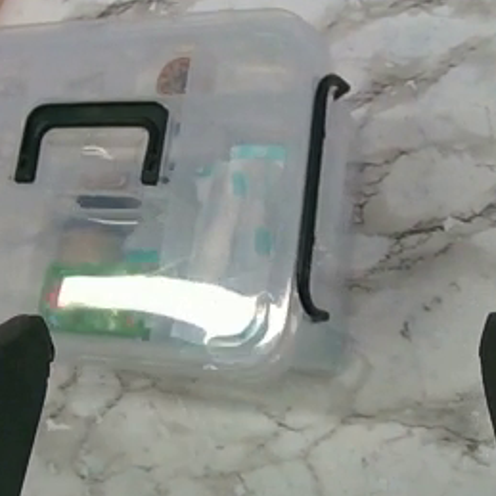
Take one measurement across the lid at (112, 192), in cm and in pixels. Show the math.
Actual size ≈ 16.0 cm
Opposite edges: (95, 357), (130, 24)
Size in the image = √((130 − 95)² + (357 − 24)²) = 335 px
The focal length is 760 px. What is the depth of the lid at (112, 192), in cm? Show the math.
Depth = focal length × actual size ÷ size in the image = 760 × 16.0 ÷ 335 = 36.3 cm
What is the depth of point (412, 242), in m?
0.435
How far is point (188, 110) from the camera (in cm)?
34.6
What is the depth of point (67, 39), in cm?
37.6
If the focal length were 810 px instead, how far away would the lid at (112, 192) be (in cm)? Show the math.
Depth = focal length × actual size ÷ size in the image = 810 × 16.0 ÷ 335 = 38.7 cm
